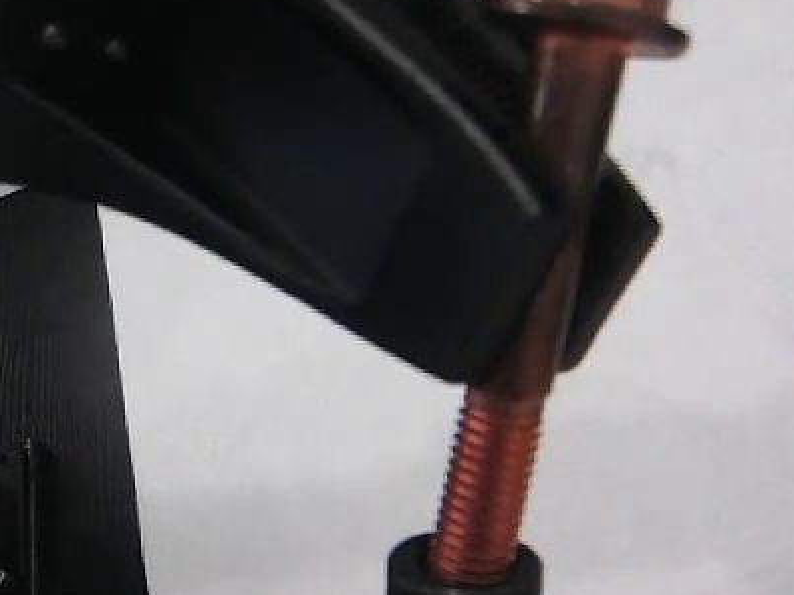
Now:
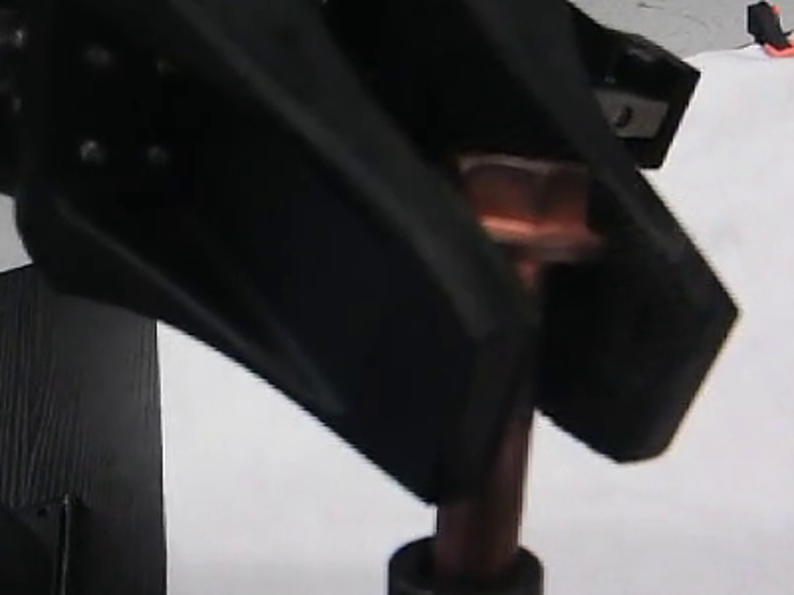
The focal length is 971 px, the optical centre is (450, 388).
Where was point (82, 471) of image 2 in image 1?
[42, 414]
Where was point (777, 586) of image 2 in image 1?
[760, 459]
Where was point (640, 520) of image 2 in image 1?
[616, 408]
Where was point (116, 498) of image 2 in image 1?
[79, 439]
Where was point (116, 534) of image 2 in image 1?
[82, 474]
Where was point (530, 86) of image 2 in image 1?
moved
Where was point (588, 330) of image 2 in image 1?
moved
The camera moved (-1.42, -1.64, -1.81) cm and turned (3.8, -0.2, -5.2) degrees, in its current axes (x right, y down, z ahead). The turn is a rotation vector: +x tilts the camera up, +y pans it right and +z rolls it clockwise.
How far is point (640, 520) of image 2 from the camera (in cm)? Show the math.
In image 1: (616, 408)
Lens distortion: small
With the camera's turn undone = (616, 408) rotated by (-3.8, 0.2, 5.2) degrees = (615, 488)
Disparity in y = 488 − 520 = -32 px
Pixels from centre = 488 − 388 = 100 px
Depth = (focal length × move down − pixels from centre × move ahead) ÷ disparity = (971 × (-1.64) − 100 × (-1.81)) ÷ (-32) = (-1592.44 − (-181)) ÷ (-32) = -1411.44 ÷ (-32) = 44.1 cm
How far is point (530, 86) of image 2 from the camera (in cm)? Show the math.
In image 1: it moved, so can't triangulate
Depth by eye ≈ 10.6 cm
